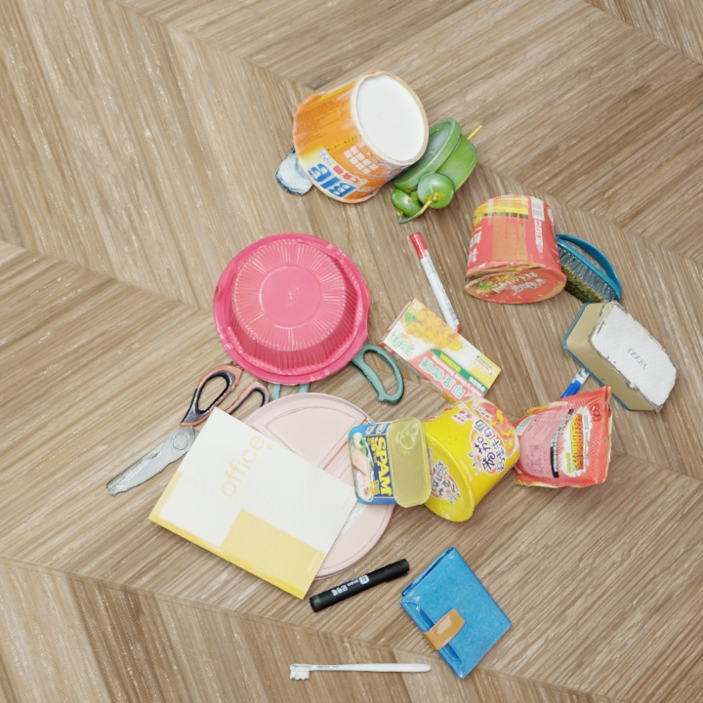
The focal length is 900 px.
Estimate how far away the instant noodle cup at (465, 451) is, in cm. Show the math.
Opposite edges: (469, 398), (469, 518)
True size parallel to the image plane: about 15.2 cm
Size in the image = 518 - 398 = 120 px
Depth = focal length * true size / size in the image = 900 * 15.2 / 120 = 114.0 cm
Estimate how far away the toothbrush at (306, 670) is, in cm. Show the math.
Opposite edges: (289, 672), (431, 670)
True size parallel to the image plane: about 17.3 cm
Size in the image = sqrt((431 - 289)^2 + (672 - 670)^2) = 142 px
Depth = focal length * true size / size in the image = 900 * 17.3 / 142 = 109.6 cm
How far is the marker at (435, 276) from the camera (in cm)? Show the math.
Opposite edges: (414, 232), (456, 331)
True size parallel to the image plane: about 14.6 cm
Size in the image = sqrt((456 - 414)^2 + (331 - 232)^2) = 108 px
Depth = focal length * true size / size in the image = 900 * 14.6 / 108 = 121.7 cm
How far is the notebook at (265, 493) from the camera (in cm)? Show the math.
Opposite edges: (181, 462), (332, 545)
True size parallel to the image plane: about 20.0 cm
Size in the image = sqrt((332 - 181)^2 + (545 - 462)^2) = 172 px
Depth = focal length * true size / size in the image = 900 * 20.0 / 172 = 104.7 cm
